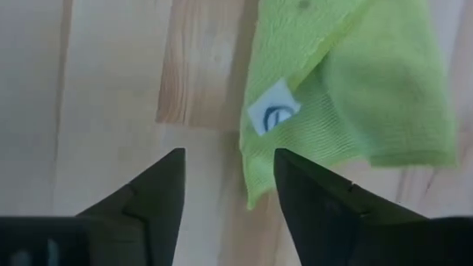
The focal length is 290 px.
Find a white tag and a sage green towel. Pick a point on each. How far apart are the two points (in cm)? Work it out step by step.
White tag: pixel (275, 107), depth: about 13.4 cm
Sage green towel: pixel (345, 47), depth: about 14.3 cm
Offset in the image plane: about 4.9 cm
Depth offset = 14.3 - 13.4 = 0.9 cm
Straight-line distance = sqrt(offset in the image plane^2 + depth offset^2) = sqrt(4.9^2 + 0.9^2) = 5.0 cm
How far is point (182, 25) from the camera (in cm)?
13.9
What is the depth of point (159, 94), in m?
0.141
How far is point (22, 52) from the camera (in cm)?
12.6
